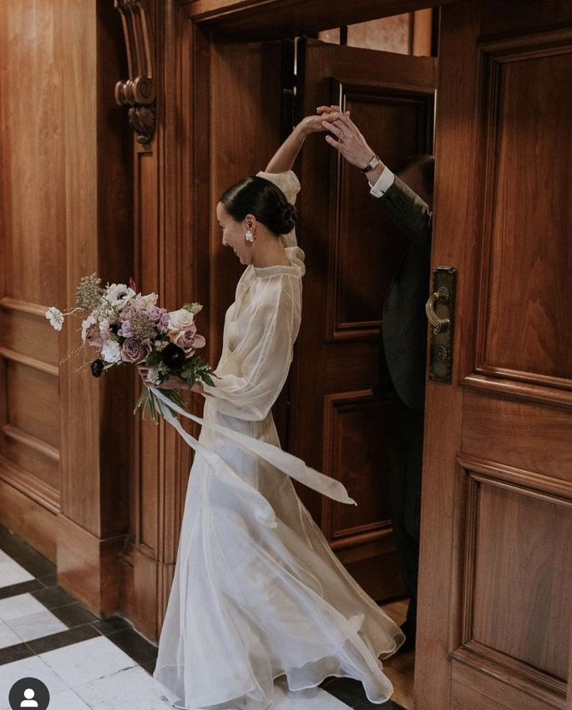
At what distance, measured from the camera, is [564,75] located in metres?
2.20

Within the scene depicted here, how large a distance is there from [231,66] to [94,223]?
740 mm

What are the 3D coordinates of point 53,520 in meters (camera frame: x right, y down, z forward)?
(-1.00, 0.71, 3.98)

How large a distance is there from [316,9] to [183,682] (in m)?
2.07

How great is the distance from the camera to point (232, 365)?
284cm

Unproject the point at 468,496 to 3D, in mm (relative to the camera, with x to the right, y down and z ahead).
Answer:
(501, 391, 2534)

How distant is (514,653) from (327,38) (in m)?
2.21

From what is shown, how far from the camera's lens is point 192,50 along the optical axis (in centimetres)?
300

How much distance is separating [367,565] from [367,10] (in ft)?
6.82

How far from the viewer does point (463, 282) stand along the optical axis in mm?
2450

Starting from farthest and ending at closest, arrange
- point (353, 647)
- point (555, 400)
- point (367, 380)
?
point (367, 380), point (353, 647), point (555, 400)

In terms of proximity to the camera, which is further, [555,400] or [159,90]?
[159,90]

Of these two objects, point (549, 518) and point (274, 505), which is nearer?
point (549, 518)

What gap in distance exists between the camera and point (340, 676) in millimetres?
2955

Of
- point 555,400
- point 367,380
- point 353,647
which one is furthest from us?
point 367,380

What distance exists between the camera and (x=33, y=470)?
14.0ft

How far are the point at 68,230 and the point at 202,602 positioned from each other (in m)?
1.52

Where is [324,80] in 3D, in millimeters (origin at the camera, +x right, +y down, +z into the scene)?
(132, -945, 3175)

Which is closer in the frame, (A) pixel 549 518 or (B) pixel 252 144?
(A) pixel 549 518

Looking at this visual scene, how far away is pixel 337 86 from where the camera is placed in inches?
126

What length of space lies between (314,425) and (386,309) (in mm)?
635

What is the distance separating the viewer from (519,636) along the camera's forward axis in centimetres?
246

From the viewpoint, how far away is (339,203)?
330 cm
